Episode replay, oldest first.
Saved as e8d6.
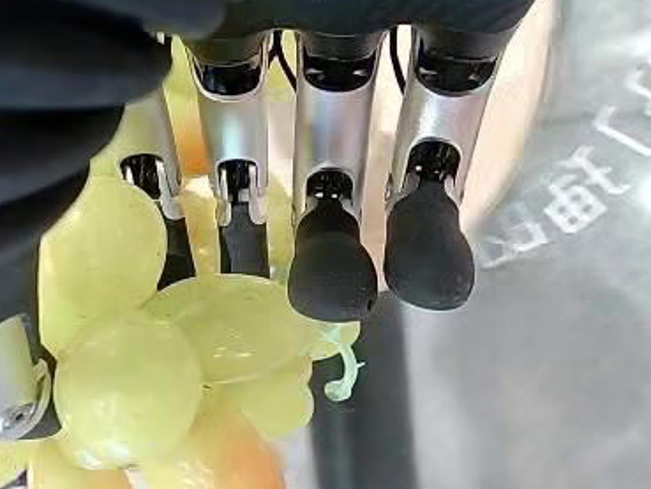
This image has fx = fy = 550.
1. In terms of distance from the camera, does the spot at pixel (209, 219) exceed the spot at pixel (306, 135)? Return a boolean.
True
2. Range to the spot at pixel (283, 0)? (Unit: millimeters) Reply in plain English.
It's roughly 80 mm from the lens.
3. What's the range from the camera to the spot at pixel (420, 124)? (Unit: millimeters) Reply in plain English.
Its depth is about 127 mm.
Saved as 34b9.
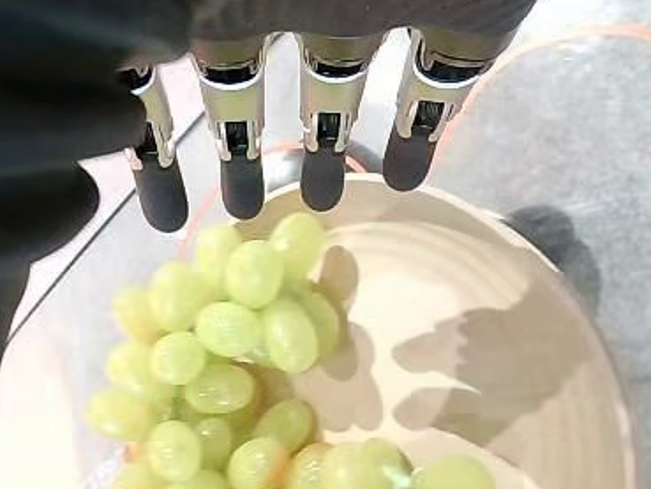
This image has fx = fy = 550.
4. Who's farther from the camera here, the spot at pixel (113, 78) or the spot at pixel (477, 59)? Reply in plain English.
I'd go with the spot at pixel (477, 59).
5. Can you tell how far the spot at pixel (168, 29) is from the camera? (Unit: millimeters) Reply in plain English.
The depth is 67 mm.
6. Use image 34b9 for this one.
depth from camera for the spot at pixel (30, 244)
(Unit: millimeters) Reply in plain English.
I'd estimate 58 mm.
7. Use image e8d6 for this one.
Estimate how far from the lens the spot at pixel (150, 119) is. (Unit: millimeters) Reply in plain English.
Around 132 mm.
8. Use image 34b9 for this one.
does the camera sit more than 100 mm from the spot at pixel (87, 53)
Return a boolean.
False
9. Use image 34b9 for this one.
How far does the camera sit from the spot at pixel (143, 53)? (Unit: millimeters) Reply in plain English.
Roughly 66 mm from the viewpoint.
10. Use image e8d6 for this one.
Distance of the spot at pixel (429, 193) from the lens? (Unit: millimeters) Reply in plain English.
Roughly 130 mm.
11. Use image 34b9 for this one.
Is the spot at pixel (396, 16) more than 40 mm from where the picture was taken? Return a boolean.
True
